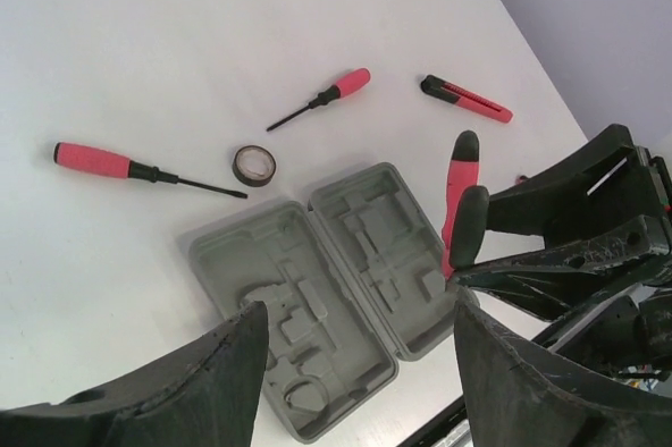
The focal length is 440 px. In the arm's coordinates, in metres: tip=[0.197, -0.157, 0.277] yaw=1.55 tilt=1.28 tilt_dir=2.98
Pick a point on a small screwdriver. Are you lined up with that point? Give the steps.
Small screwdriver: pixel (72, 155)
Spot straight below the gripper: (230, 383)
Gap right in the picture ≈ -0.151 m
Gap up in the picture ≈ 0.176 m
Picture right, in the arm's axes = (cos(yaw), sin(yaw)) = (cos(1.55), sin(1.55)) = (0.021, 1.000)
Picture up, in the arm's axes = (-sin(yaw), cos(yaw)) = (-1.000, 0.021)
Move = gap right × picture right + gap up × picture up = -0.151 × (0.021, 1.000) + 0.176 × (-1.000, 0.021) = (-0.179, -0.147) m
Goal = tip + move = (0.197, -0.157) + (-0.179, -0.147) = (0.018, -0.304) m
Length of the move = √((-0.179)² + (-0.147)²) = 0.232 m
Lined up (within 0.02 m)? 0.232 ≥ 0.02, so no
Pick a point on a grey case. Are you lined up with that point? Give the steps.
Grey case: pixel (344, 271)
Spot straight below the gripper: (230, 383)
Gap right in the picture ≈ 0.096 m
Gap up in the picture ≈ 0.109 m
Picture right, in the arm's axes = (cos(yaw), sin(yaw)) = (cos(1.55), sin(1.55)) = (0.021, 1.000)
Picture up, in the arm's axes = (-sin(yaw), cos(yaw)) = (-1.000, 0.021)
Move = gap right × picture right + gap up × picture up = 0.096 × (0.021, 1.000) + 0.109 × (-1.000, 0.021) = (-0.107, 0.098) m
Goal = tip + move = (0.197, -0.157) + (-0.107, 0.098) = (0.090, -0.059) m
Length of the move = √((-0.107)² + 0.098²) = 0.145 m
Lined up (within 0.02 m)? 0.145 ≥ 0.02, so no
